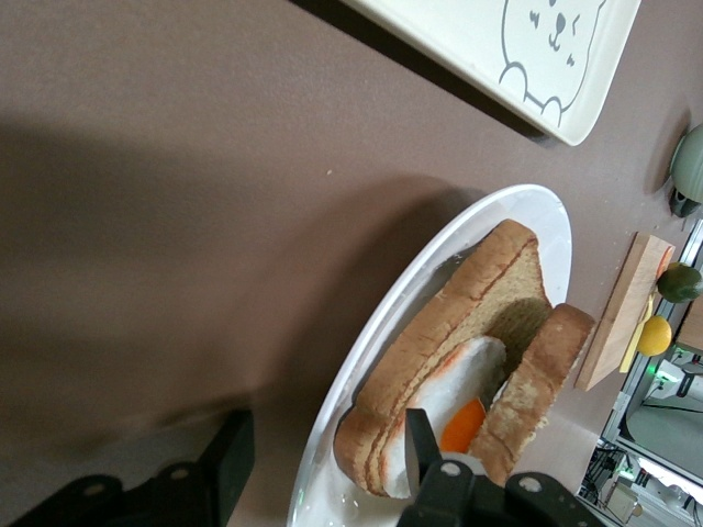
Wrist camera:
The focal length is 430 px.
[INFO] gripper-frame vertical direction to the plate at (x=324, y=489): Down.
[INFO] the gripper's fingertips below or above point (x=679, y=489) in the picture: Above.
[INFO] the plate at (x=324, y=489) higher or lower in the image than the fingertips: Lower.
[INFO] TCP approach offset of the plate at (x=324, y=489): 0.4 inches.
